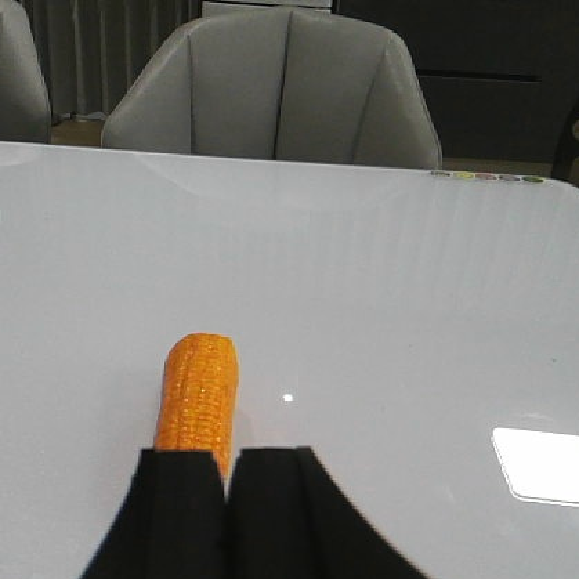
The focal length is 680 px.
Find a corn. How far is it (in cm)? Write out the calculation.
Pixel: (201, 376)
Edges: (162, 397), (233, 407)
Span in the image = sqrt((233 - 162)^2 + (407 - 397)^2) = 72 px
Actual span: about 3.8 cm
Distance = focal length * actual span / span in the image = 680 * 3.8 / 72 = 35.9 cm
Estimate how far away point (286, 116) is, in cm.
103.2
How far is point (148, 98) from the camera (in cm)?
98.9
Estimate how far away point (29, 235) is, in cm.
63.3
